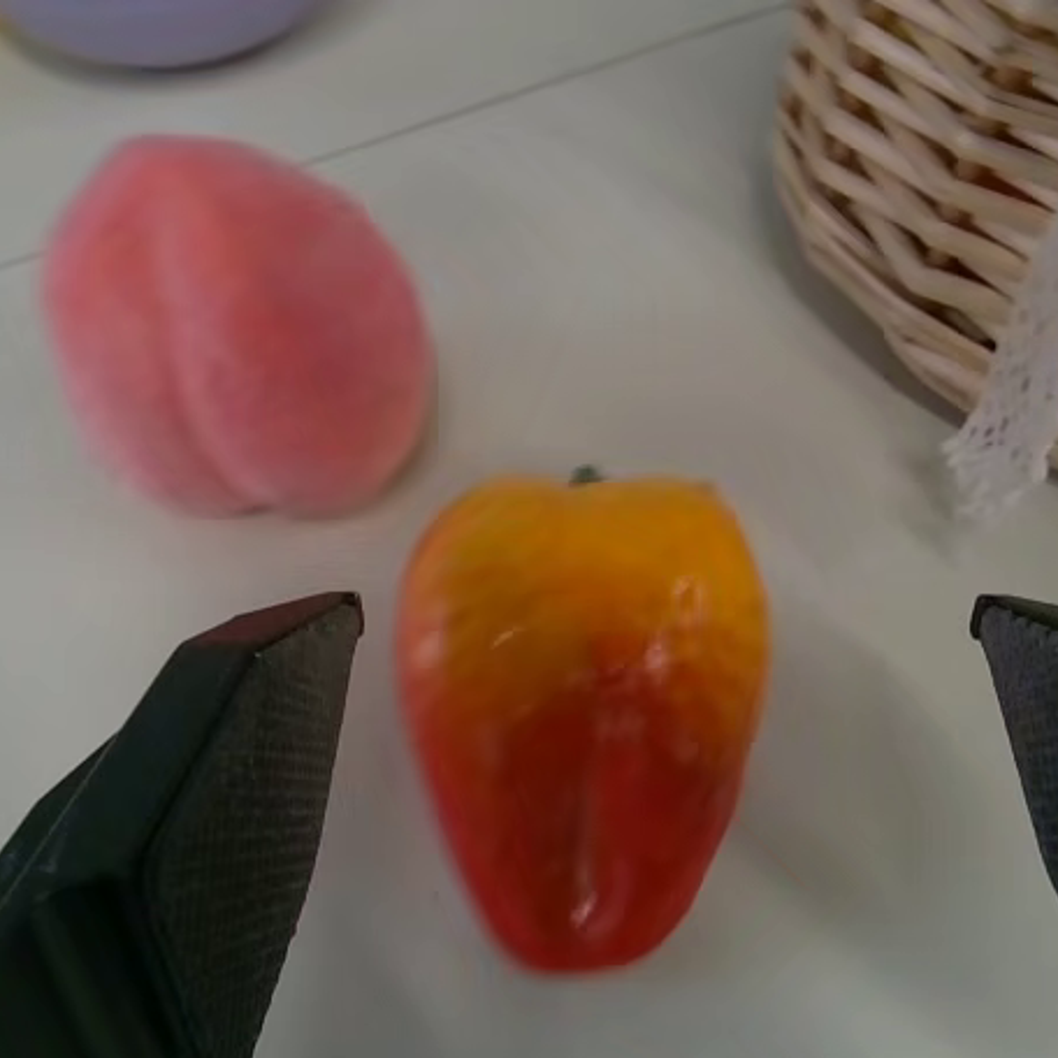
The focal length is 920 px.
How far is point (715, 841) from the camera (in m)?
0.12
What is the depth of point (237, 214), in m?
0.14
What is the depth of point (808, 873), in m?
0.14
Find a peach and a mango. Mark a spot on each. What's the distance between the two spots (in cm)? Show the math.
Peach: at (228, 328), depth: about 14.6 cm
Mango: at (583, 706), depth: about 11.3 cm
Offset in the image plane: about 7.9 cm
Depth offset = 14.6 - 11.3 = 3.3 cm
Distance = sqrt(offset in the image plane^2 + depth offset^2) = sqrt(7.9^2 + 3.3^2) = 8.6 cm
